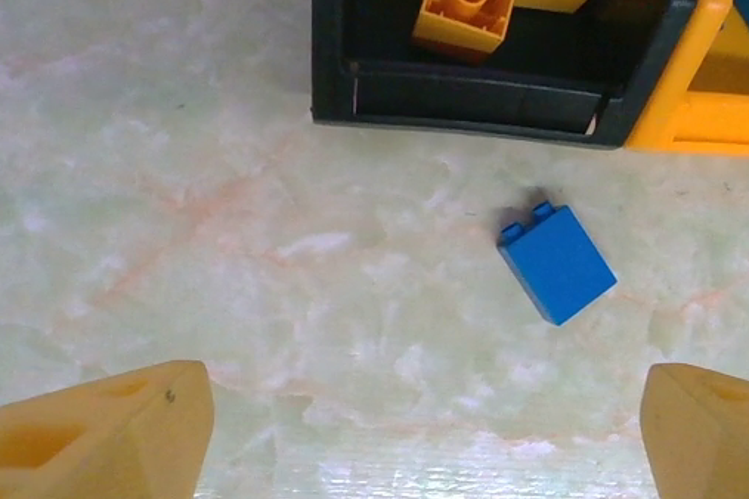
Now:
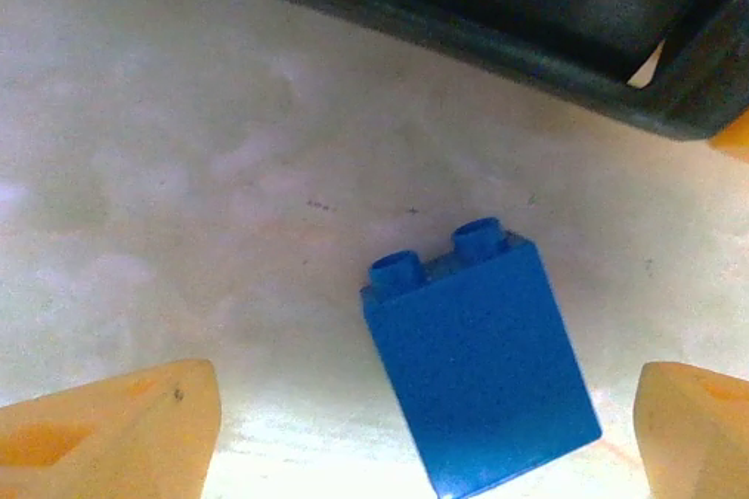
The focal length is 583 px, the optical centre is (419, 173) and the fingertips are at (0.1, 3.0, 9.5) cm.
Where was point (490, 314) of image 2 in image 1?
[557, 239]
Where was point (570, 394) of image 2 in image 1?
[599, 266]
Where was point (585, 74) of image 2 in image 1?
[568, 134]
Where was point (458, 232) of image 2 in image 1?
[534, 210]
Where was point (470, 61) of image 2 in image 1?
[525, 140]
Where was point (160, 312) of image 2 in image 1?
[415, 275]
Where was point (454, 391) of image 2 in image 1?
[549, 277]
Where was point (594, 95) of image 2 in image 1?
[574, 141]
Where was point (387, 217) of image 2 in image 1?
[499, 212]
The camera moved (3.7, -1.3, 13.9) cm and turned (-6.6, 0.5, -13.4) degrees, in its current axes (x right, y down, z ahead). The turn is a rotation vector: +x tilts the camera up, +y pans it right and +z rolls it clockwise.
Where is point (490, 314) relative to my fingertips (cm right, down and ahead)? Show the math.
Same point in image 1: (557, 239)
Lens distortion: small
With the camera's turn undone = (557, 239) rotated by (6.6, -0.5, 13.4) degrees = (539, 201)
Disparity in y = 201 - 314 = -113 px
Pixels from centre = 201 - 173 = 28 px
Depth = (focal length * move down - pixels from centre * move ahead) / disparity = (583 * (-1.3) - 28 * 13.9) / (-113) = (-757.9 - 389.2) / (-113) = -1147.1 / (-113) = 10.2 cm
Right of the camera = (x - centre x) * depth / focal length = (490 - 419) * 10.2 / 583 = 1.2 cm
Down from the camera = (y - centre y) * depth / focal length = (314 - 173) * 10.2 / 583 = 2.5 cm
From the fingertips = (right, down, depth) - fingertips = (1.2, 2.5, 10.2) - (0.1, 3.0, 9.5) = (1.1, -0.5, 0.7) cm
Between the fingers? maybe
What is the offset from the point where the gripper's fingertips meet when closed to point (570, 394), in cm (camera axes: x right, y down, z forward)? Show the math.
Same point in image 1: (599, 266)
Lens distortion: small
With the camera's turn undone = (599, 266) rotated by (6.6, -0.5, 13.4) degrees = (573, 236)
Disparity in y = 236 - 394 = -158 px
Pixels from centre = 236 - 173 = 63 px
Depth = (focal length * move down - pixels from centre * move ahead) / disparity = (583 * (-1.3) - 63 * 13.9) / (-158) = (-757.9 - 875.7) / (-158) = -1633.6 / (-158) = 10.3 cm
Right of the camera = (x - centre x) * depth / focal length = (570 - 419) * 10.3 / 583 = 2.7 cm
Down from the camera = (y - centre y) * depth / focal length = (394 - 173) * 10.3 / 583 = 3.9 cm
From the fingertips = (right, down, depth) - fingertips = (2.7, 3.9, 10.3) - (0.1, 3.0, 9.5) = (2.6, 0.9, 0.8) cm
Between the fingers? maybe
